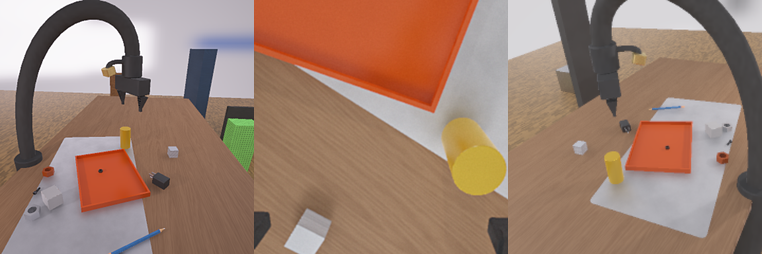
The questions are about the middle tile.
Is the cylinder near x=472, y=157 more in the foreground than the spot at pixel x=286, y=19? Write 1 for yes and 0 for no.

1

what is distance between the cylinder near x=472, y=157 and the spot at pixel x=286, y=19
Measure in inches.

8.0 in

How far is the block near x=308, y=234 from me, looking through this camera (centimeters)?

32.2 cm

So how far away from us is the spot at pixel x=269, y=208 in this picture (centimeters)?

35.2 cm

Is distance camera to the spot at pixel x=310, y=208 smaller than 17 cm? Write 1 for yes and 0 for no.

0

